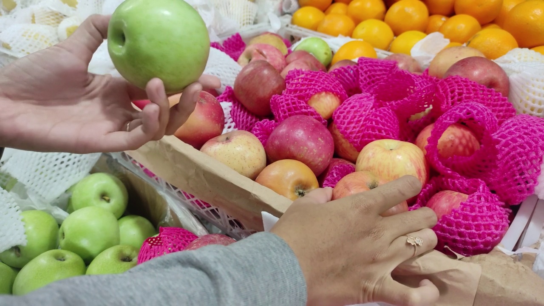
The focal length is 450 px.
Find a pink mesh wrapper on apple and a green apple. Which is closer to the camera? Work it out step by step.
Pink mesh wrapper on apple: pixel (468, 216), depth ≈ 41.8 cm
Green apple: pixel (48, 270), depth ≈ 49.3 cm
Compare the depths: 41.8 < 49.3
Answer: pink mesh wrapper on apple
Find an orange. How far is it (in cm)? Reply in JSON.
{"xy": [493, 42], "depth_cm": 67.5}
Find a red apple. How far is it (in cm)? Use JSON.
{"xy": [363, 186], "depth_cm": 44.3}
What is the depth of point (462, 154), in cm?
48.6
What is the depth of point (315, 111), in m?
0.585
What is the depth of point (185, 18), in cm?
37.9
